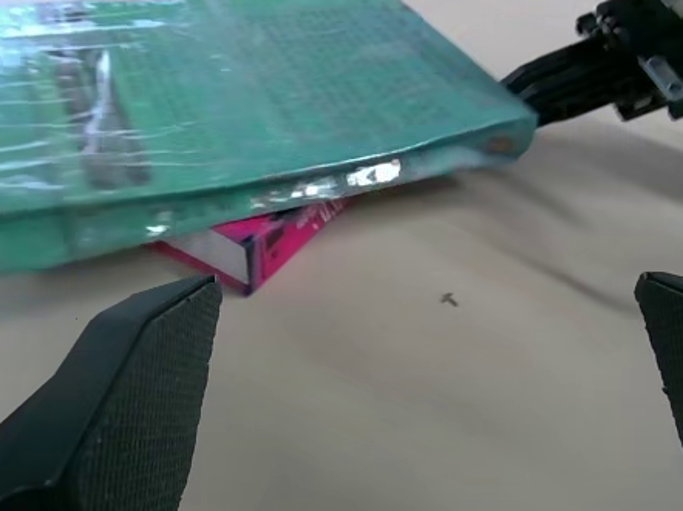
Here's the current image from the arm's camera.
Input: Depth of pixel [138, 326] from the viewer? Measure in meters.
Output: 0.075 m
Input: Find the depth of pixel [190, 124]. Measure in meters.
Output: 0.255 m
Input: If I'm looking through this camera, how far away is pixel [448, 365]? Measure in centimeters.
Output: 21.6 cm
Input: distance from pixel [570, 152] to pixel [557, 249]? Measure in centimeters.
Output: 8.8 cm
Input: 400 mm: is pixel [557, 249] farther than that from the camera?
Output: no
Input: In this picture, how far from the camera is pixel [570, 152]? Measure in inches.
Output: 13.0 in
